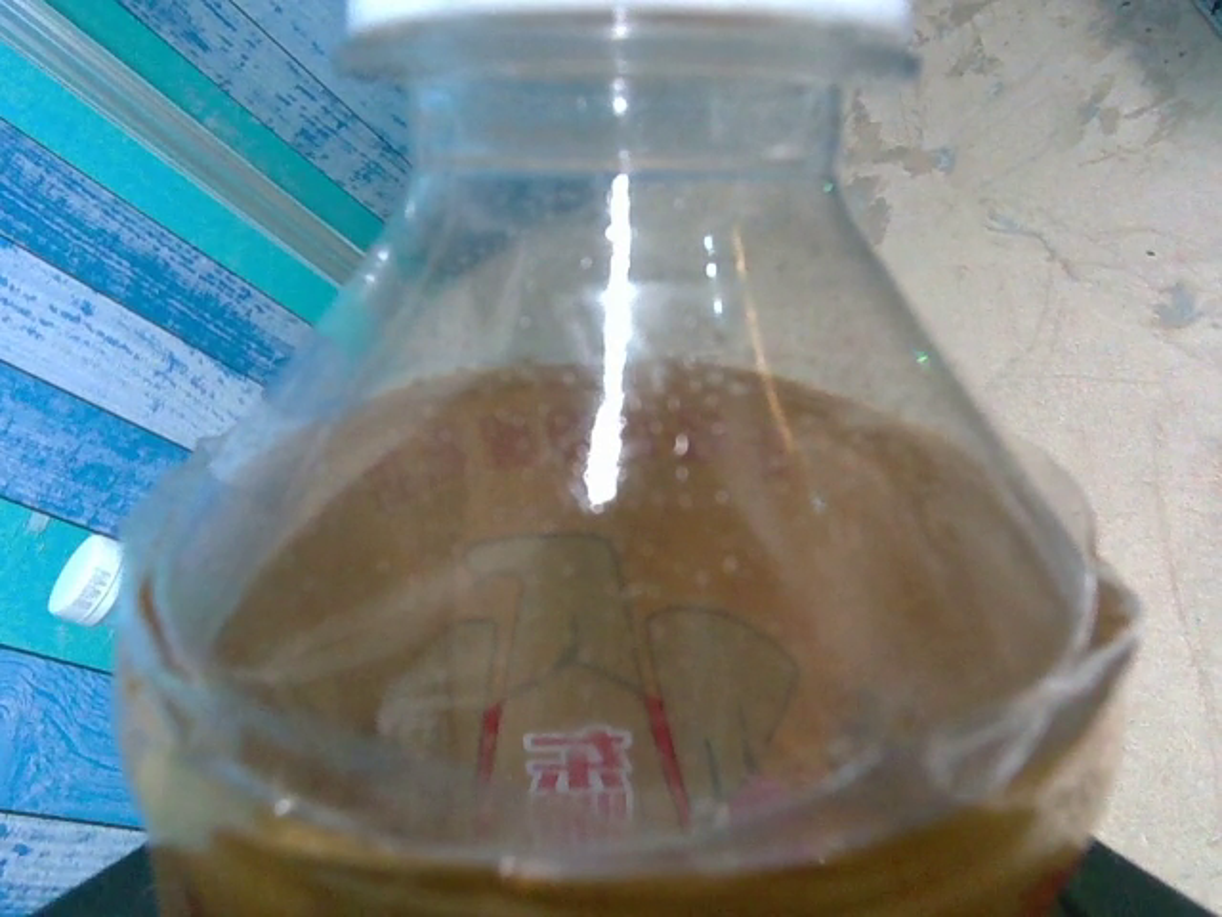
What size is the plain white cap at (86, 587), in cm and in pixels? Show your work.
Real size ~ 3.9 cm
Edge pixels: (70, 621), (111, 539)
Size in the image = sqrt((111 - 70)**2 + (621 - 539)**2) = 92 px
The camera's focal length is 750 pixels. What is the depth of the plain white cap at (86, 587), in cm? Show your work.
Distance from the camera = focal length * real size / size in the image = 750 * 3.9 / 92 = 31.8 cm
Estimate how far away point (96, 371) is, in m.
0.595
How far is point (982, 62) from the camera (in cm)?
42.6
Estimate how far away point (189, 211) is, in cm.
70.3
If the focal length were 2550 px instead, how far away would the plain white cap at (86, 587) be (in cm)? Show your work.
Distance from the camera = focal length * real size / size in the image = 2550 * 3.9 / 92 = 108.1 cm
